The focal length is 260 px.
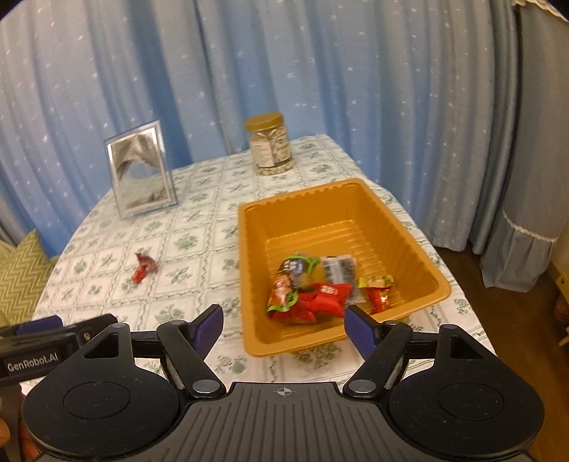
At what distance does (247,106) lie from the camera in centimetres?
80.2

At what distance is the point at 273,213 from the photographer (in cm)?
43.1

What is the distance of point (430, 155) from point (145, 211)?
110.5cm

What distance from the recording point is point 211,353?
0.300 metres

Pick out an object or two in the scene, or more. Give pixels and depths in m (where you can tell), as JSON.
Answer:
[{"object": "green patterned cushion", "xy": [17, 270]}, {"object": "orange tray", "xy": [419, 248], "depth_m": 0.280}]

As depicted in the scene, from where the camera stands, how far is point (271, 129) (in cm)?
57.4

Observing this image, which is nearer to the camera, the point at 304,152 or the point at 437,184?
the point at 304,152

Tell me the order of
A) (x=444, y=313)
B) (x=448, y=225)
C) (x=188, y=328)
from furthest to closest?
(x=448, y=225)
(x=444, y=313)
(x=188, y=328)

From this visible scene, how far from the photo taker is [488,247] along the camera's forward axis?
107.8cm

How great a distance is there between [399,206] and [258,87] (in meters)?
0.621

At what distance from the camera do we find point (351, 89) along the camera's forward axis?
0.797m

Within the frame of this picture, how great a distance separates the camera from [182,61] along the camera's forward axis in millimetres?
602

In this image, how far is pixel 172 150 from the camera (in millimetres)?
831

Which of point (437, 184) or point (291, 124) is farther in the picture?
point (437, 184)

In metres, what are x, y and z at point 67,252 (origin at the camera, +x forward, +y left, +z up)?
(0.550, 0.587, -0.019)

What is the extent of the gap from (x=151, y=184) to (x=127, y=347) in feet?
1.960

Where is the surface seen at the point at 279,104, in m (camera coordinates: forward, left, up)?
(0.781, 0.013, 0.458)

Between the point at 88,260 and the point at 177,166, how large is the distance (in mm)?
478
